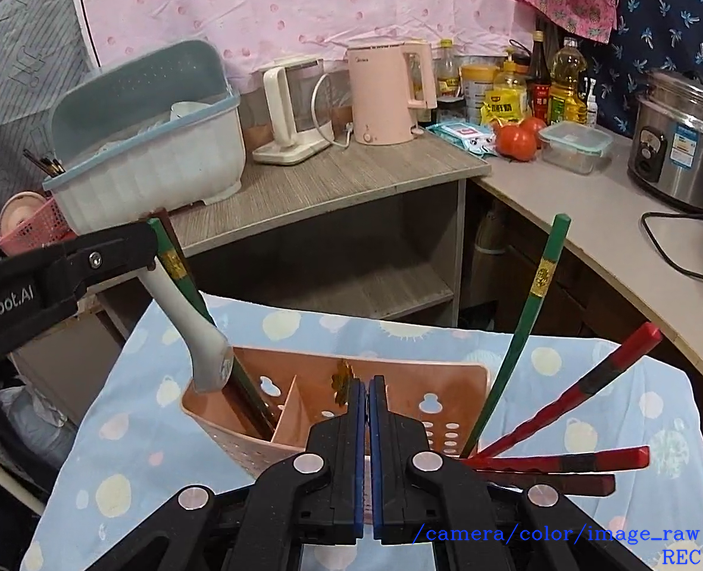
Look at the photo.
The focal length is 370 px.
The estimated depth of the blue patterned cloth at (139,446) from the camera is 34 cm.
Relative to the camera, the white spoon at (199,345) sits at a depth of 18 cm.
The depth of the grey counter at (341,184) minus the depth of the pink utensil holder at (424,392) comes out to 41 cm.
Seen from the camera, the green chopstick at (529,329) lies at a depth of 16 cm.
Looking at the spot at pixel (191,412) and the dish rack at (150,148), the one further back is the dish rack at (150,148).
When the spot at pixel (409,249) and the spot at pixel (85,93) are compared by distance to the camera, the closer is the spot at pixel (85,93).
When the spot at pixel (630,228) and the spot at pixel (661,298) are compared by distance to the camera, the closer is the spot at pixel (661,298).
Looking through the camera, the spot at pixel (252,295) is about 97 cm away.
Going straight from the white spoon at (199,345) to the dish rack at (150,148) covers 51 cm.
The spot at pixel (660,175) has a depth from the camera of 51 cm.
